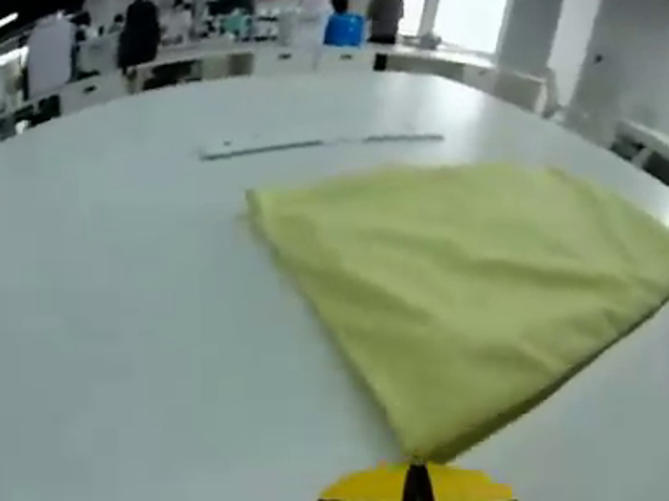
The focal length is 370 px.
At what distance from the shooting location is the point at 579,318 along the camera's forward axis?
16.3 centimetres

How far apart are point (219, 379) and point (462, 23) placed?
5823 mm

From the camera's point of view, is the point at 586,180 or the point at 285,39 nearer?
the point at 586,180

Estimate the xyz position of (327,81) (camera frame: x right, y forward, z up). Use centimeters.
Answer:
(-3.0, 74.8, 36.6)

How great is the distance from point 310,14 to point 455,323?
7.951ft

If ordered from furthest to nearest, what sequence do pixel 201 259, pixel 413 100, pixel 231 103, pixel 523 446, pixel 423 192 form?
pixel 413 100
pixel 231 103
pixel 423 192
pixel 201 259
pixel 523 446

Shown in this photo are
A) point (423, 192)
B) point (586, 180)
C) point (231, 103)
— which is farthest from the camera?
point (231, 103)

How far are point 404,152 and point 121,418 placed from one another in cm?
33.8

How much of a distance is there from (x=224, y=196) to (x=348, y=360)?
17.7cm

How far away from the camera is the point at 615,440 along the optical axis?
0.10 meters

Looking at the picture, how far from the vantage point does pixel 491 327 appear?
6.11 inches

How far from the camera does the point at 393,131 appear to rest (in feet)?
1.42

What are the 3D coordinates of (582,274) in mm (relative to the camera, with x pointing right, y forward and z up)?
(151, 192, -11)

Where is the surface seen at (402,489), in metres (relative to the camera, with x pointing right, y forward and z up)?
(0.015, 0.081, -0.062)

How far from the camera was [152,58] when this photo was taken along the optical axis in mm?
1770

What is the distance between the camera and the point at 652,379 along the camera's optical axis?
0.13 meters

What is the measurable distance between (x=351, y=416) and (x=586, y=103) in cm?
528.2

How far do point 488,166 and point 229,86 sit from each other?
58.3cm

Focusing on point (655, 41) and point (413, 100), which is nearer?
point (413, 100)

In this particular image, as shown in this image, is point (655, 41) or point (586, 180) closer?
point (586, 180)

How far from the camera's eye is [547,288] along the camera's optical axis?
0.18 metres

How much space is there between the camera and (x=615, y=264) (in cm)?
20.8

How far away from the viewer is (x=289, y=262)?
0.672ft
